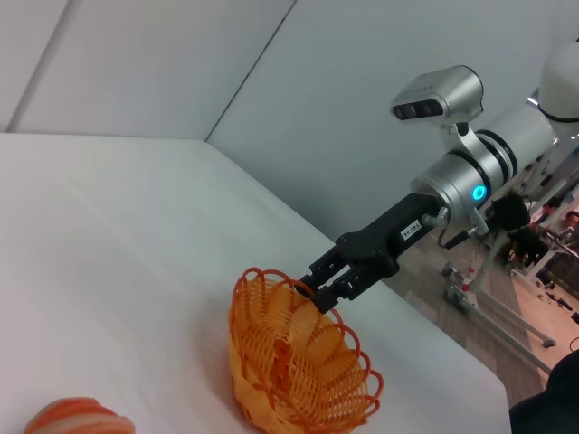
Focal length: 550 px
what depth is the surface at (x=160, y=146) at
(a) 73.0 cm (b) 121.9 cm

(a) 73.0 cm

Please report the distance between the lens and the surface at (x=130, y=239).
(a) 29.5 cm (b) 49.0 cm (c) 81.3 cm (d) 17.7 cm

(b) 49.0 cm

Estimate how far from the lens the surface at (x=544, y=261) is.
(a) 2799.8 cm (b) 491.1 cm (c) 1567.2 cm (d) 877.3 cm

(b) 491.1 cm

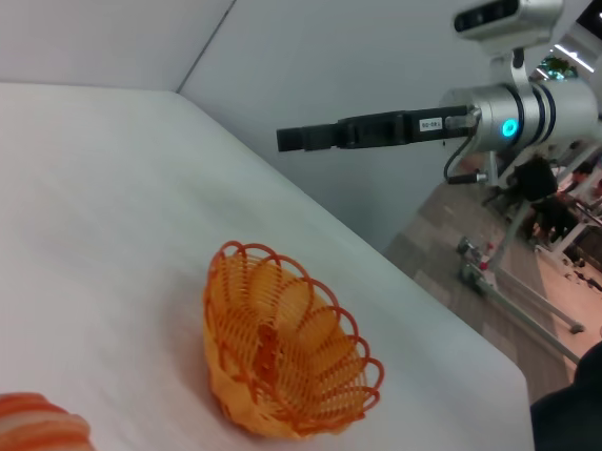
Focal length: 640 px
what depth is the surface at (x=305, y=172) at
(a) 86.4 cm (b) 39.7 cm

(a) 86.4 cm

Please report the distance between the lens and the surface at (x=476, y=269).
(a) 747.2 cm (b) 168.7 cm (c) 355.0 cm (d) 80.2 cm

(c) 355.0 cm

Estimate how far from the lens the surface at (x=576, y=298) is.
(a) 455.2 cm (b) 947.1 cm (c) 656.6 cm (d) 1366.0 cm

(a) 455.2 cm

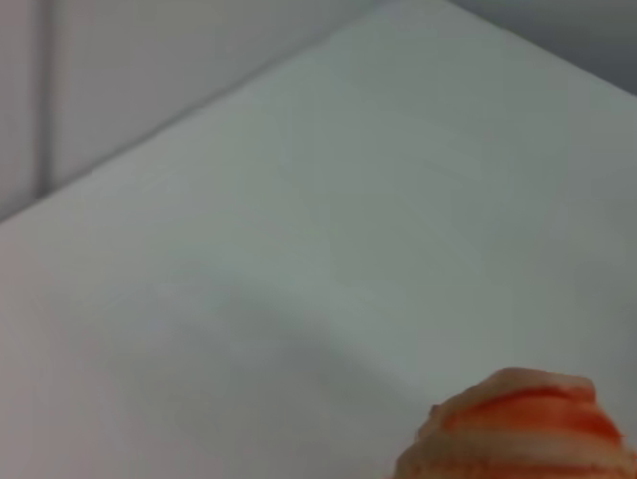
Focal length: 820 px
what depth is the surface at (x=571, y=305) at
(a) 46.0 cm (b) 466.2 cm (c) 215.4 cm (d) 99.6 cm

(a) 46.0 cm

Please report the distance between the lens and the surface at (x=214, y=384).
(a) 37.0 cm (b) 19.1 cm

(a) 37.0 cm

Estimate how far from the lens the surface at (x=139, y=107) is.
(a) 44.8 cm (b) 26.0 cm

(a) 44.8 cm

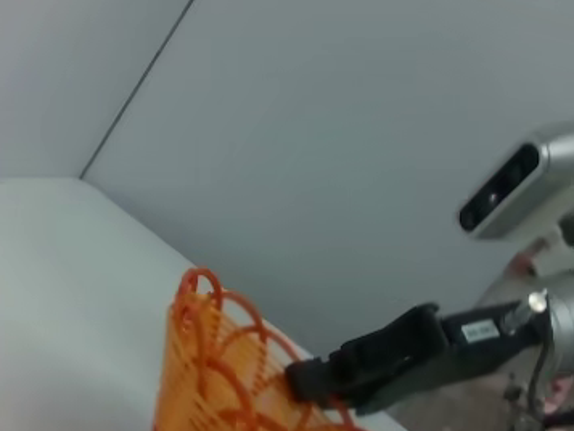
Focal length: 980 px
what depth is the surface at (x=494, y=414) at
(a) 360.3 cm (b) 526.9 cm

(a) 360.3 cm

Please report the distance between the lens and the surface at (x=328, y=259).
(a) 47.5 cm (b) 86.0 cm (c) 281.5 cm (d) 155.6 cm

(b) 86.0 cm

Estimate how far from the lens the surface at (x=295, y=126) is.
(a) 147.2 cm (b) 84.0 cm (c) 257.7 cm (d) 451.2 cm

(b) 84.0 cm

